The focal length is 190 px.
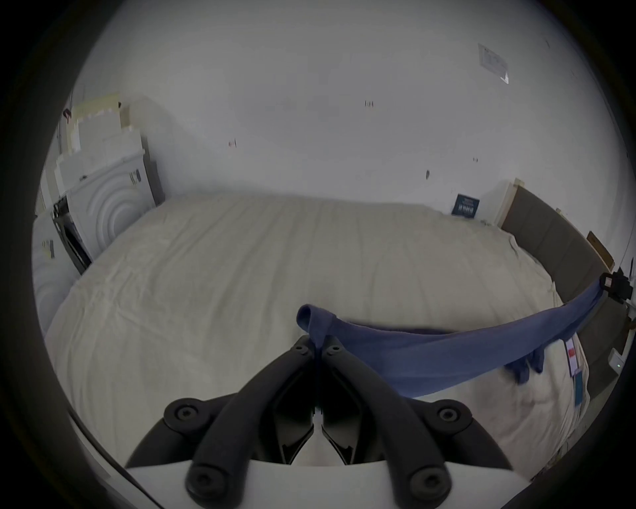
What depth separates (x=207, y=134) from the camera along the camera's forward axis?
73.0 cm

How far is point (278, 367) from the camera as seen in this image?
0.243ft

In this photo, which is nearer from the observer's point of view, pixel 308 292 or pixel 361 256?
pixel 308 292

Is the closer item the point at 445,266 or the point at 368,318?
the point at 368,318

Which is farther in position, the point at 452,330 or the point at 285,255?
the point at 285,255

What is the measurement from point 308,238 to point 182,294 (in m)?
0.379

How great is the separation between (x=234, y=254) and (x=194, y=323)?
225 mm

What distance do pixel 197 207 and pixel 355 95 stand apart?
2.815 feet

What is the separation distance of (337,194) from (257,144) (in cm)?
46.5

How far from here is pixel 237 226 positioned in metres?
0.603

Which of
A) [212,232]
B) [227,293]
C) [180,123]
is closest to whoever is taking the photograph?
[227,293]

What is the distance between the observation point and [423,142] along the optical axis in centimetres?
67.9

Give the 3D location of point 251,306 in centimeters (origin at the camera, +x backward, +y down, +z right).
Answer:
(-35.5, 10.4, -13.5)

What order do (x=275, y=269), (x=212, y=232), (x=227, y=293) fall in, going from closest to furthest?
(x=227, y=293) < (x=275, y=269) < (x=212, y=232)

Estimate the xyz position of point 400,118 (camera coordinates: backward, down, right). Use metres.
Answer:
(-0.632, -0.598, 0.358)

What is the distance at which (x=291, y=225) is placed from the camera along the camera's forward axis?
61.9 centimetres

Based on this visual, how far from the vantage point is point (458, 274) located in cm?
45.4

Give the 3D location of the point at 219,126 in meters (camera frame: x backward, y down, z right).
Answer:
(-0.708, -0.641, -0.496)

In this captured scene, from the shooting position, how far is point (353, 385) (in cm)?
6.3

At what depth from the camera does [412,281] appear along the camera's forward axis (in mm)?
431

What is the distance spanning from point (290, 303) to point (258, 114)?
83.1 cm

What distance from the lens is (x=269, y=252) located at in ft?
1.632

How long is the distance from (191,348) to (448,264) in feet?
2.241
